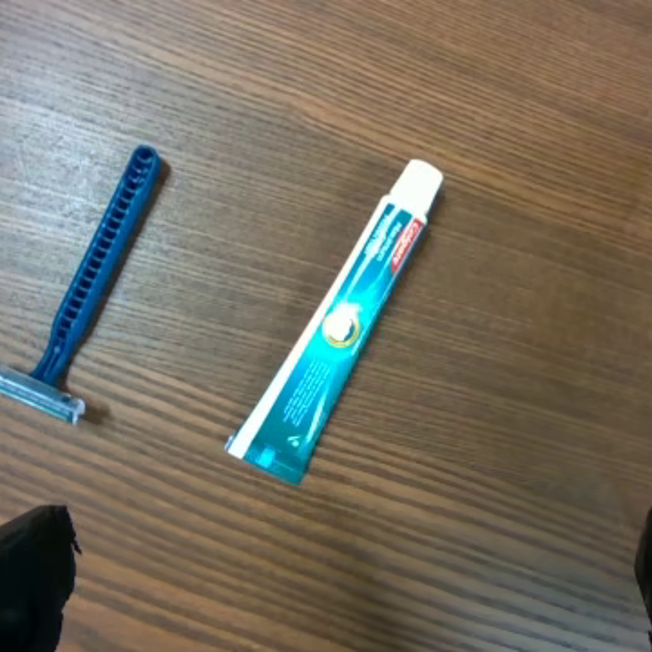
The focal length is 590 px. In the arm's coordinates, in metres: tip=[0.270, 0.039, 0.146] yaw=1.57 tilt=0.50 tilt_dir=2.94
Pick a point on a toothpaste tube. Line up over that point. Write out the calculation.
Toothpaste tube: pixel (272, 442)
Going straight down, the gripper lands at: (317, 419)
Gap right in the picture ≈ -0.018 m
Gap up in the picture ≈ -0.010 m
Picture right, in the arm's axes = (cos(yaw), sin(yaw)) = (cos(1.57), sin(1.57)) = (0.001, 1.000)
Picture up, in the arm's axes = (-sin(yaw), cos(yaw)) = (-1.000, 0.001)
Move = gap right × picture right + gap up × picture up = -0.018 × (0.001, 1.000) + (-0.010) × (-1.000, 0.001) = (0.010, -0.018) m
New position = tip + move = (0.270, 0.039) + (0.010, -0.018) = (0.280, 0.021) m
Length of the move = √(0.010² + (-0.018)²) = 0.021 m
Lined up to begin with (within 0.02 m)? 0.021 ≥ 0.02, so no
